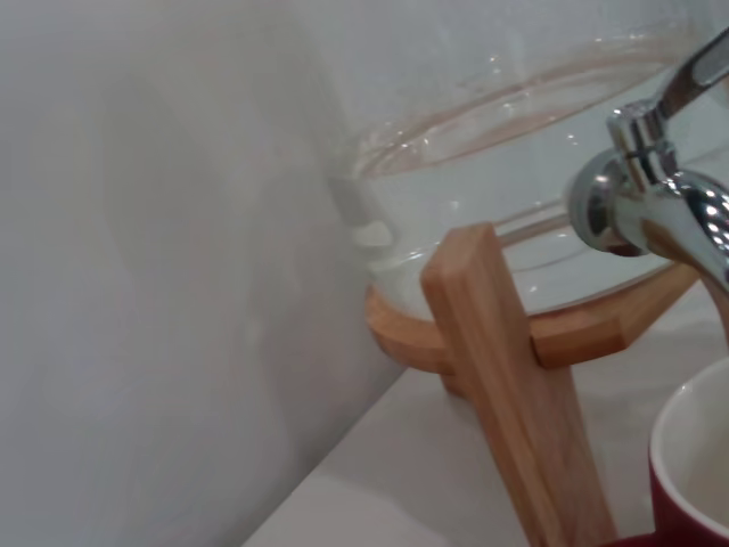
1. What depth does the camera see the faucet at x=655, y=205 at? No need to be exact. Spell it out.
Eighteen centimetres
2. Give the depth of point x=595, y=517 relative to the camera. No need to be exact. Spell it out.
Twenty-four centimetres
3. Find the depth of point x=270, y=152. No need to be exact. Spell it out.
Thirty-eight centimetres
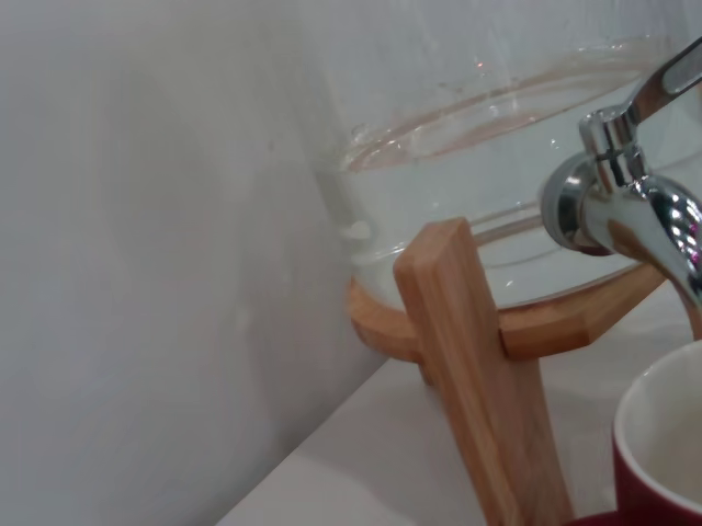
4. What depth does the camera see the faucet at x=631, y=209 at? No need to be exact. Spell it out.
Eighteen centimetres
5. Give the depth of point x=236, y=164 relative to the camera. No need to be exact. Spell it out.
Thirty-seven centimetres
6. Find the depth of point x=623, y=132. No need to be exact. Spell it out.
Eighteen centimetres
